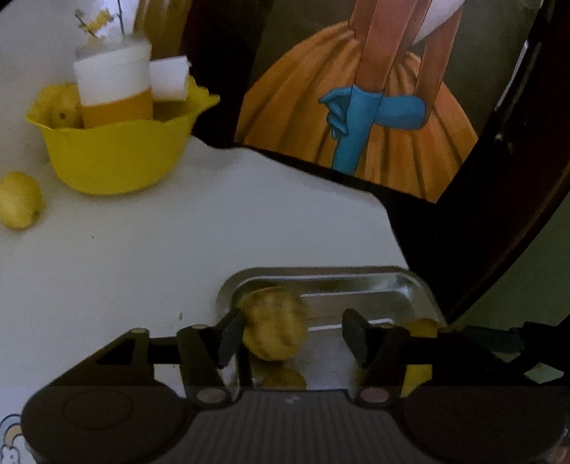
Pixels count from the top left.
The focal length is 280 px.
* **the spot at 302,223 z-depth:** 32.2 centimetres
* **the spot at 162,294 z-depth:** 20.1 centimetres
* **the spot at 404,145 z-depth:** 62.8 centimetres
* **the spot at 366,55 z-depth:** 48.9 centimetres
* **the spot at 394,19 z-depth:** 42.5 centimetres
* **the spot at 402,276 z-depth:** 26.1 centimetres
